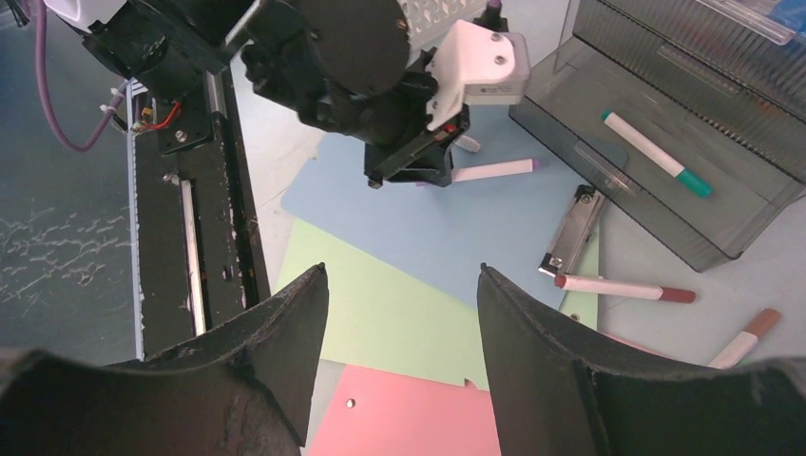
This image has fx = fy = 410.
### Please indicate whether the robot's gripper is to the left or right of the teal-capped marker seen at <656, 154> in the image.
left

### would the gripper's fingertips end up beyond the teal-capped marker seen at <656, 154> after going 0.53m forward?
yes

